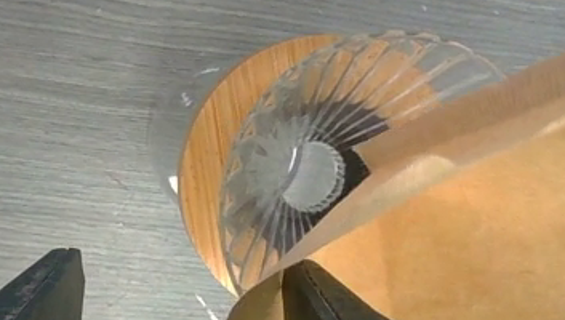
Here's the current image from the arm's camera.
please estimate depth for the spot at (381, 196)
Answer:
0.135 metres
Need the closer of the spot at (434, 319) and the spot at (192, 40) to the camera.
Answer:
The spot at (434, 319)
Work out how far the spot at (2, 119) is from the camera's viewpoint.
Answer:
0.342 metres
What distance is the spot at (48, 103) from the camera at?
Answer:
0.348 metres
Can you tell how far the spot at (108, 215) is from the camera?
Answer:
0.363 metres
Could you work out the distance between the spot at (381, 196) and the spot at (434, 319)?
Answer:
0.059 metres
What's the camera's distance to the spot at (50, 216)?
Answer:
0.354 metres
